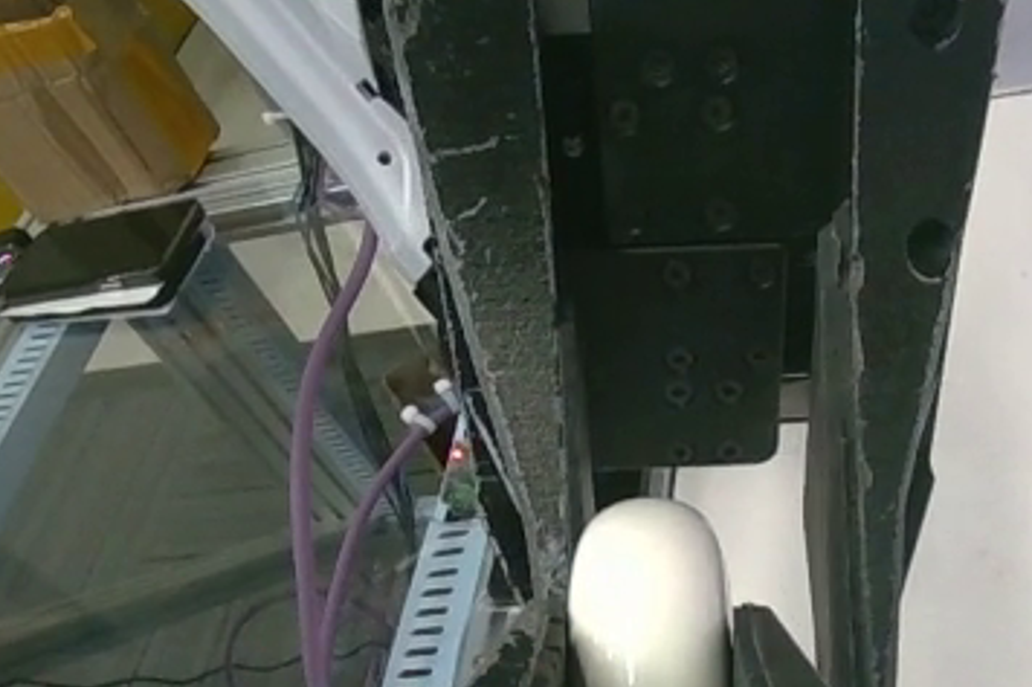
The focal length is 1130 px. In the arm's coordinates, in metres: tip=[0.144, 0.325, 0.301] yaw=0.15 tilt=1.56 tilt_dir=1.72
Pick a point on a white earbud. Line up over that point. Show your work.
White earbud: pixel (650, 615)
Going straight down, the gripper lands at: (654, 625)
Gap right in the image ≈ 0.004 m
Gap up in the image ≈ -0.008 m
Image right, in the arm's axes = (cos(yaw), sin(yaw)) = (cos(0.15), sin(0.15)) = (0.989, 0.149)
Image up, in the arm's axes = (-sin(yaw), cos(yaw)) = (-0.149, 0.989)
Move = gap right × image right + gap up × image up = 0.004 × (0.989, 0.149) + (-0.008) × (-0.149, 0.989) = (0.005, -0.007) m
Goal = tip + move = (0.144, 0.325) + (0.005, -0.007) = (0.149, 0.318) m
Distance to move = √(0.005² + (-0.007)²) = 0.009 m
Lined up before moving (within 0.02 m)? 0.009 < 0.02, so yes
